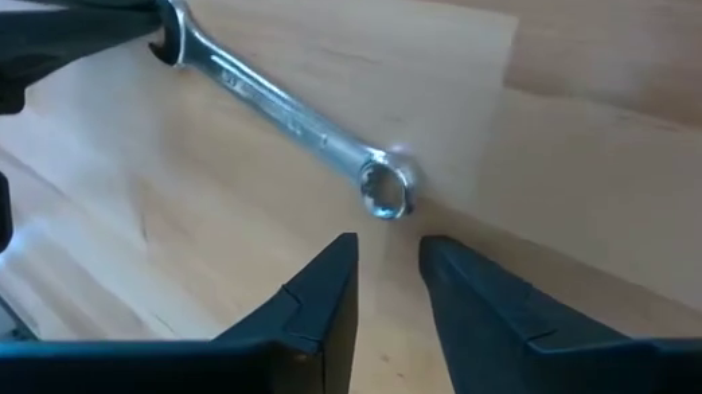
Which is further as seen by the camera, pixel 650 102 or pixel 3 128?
pixel 3 128

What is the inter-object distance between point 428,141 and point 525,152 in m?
0.022

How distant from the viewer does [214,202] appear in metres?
0.154

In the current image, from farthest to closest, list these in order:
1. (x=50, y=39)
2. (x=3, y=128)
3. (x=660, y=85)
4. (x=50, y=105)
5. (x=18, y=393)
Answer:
(x=3, y=128)
(x=50, y=105)
(x=50, y=39)
(x=660, y=85)
(x=18, y=393)

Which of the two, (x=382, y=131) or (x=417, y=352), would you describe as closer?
(x=382, y=131)

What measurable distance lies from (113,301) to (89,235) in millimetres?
37

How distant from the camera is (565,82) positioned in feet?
0.262

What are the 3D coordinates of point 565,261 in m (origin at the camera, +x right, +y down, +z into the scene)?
(0.045, 0.014, 0.091)

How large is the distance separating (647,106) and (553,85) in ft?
0.054

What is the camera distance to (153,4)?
0.144m

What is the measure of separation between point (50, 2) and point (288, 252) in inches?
4.73

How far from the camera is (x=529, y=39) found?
3.19 inches

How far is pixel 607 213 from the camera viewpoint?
0.083m

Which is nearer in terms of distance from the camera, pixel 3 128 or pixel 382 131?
pixel 382 131

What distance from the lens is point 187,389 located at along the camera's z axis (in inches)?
1.47

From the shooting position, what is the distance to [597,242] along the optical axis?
8.6 centimetres

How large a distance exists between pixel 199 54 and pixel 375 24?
6.5 cm

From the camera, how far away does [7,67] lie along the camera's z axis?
161 millimetres

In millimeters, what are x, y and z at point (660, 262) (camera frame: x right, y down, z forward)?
(59, 12, 80)

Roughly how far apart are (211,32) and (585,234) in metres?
0.112

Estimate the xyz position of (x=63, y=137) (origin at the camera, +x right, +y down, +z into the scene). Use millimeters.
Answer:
(-139, -29, 217)

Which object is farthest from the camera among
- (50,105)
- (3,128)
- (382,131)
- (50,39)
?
(3,128)

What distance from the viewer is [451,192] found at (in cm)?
10.2
